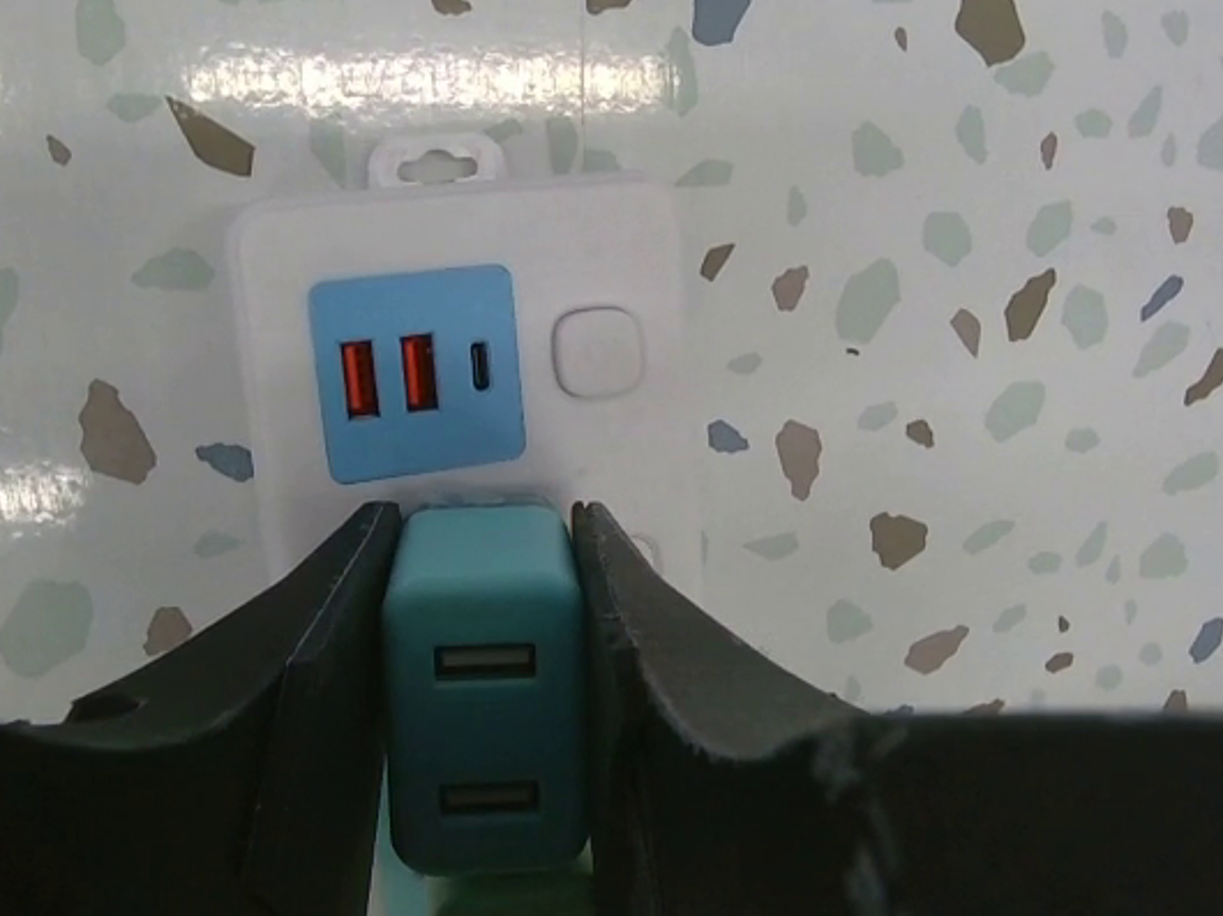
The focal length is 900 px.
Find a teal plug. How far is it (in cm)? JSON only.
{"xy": [481, 617], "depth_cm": 11.1}
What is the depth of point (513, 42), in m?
0.177
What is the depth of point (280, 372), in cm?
14.3
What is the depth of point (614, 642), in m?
0.090
